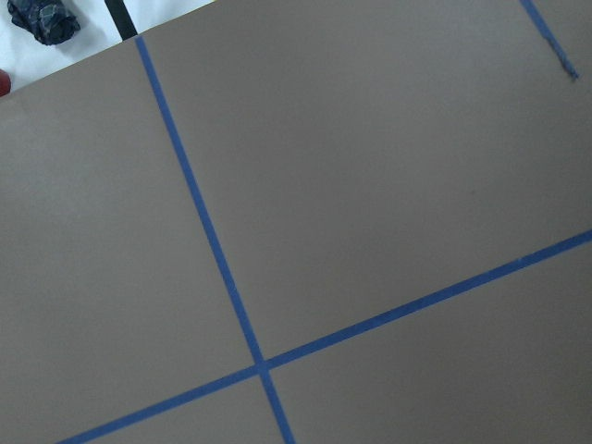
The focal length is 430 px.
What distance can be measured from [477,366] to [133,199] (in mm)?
376

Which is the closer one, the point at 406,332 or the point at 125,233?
the point at 406,332

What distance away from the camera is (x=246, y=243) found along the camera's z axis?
17.03 inches

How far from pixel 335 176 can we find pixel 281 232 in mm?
78

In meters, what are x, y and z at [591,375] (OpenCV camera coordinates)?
(0.261, 0.133, 0.378)

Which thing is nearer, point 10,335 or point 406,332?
point 406,332

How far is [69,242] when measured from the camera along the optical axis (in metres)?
0.454

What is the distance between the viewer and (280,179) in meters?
0.439

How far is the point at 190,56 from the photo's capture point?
474 mm

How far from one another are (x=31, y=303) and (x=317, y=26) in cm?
42.2

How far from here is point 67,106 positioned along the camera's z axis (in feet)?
1.579

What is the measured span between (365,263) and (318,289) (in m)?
0.052

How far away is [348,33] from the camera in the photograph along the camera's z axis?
0.459m

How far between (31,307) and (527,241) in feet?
1.639

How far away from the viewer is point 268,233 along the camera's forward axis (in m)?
0.432

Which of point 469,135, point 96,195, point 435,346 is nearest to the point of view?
point 435,346

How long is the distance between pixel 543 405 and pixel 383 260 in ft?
0.616

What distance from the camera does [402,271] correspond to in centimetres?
41.1

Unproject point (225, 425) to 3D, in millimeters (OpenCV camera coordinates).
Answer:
(-67, 191, 407)

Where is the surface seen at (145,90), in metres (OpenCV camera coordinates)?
(-0.166, -0.148, 0.474)

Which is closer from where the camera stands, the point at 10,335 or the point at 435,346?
the point at 435,346

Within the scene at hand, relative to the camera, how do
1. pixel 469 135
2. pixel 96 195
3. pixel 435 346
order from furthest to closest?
pixel 96 195, pixel 469 135, pixel 435 346

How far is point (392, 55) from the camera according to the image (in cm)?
45.0
